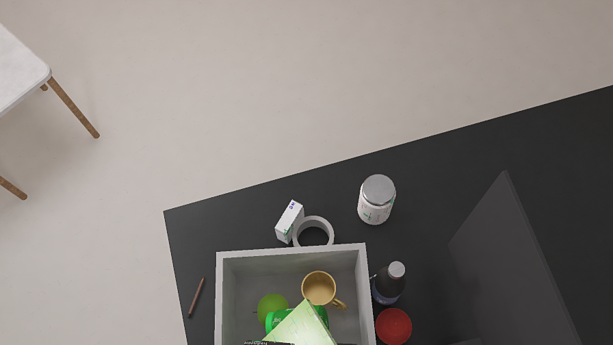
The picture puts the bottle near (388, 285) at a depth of nine hundred seventy-eight millimetres.
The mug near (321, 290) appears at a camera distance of one thousand one hundred thirty-nine millimetres.
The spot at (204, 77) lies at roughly two thousand three hundred thirteen millimetres from the camera.
